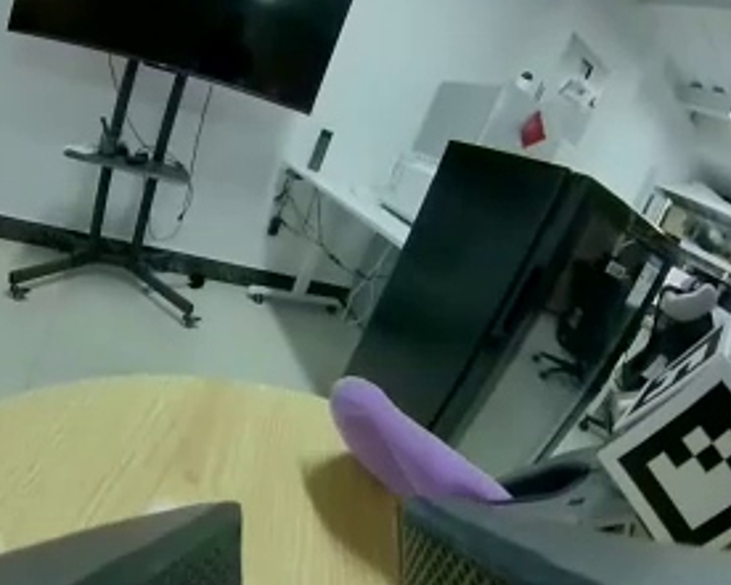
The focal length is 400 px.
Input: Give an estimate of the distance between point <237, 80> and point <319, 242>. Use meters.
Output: About 2.156 m.
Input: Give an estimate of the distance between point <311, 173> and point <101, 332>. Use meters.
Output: About 2.293 m.
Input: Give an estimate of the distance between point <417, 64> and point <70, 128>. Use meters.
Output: About 3.619 m.
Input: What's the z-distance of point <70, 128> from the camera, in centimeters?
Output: About 291.0 cm.
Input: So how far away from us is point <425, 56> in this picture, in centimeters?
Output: About 414.4 cm.
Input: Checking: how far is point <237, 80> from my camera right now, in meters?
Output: About 2.619 m.
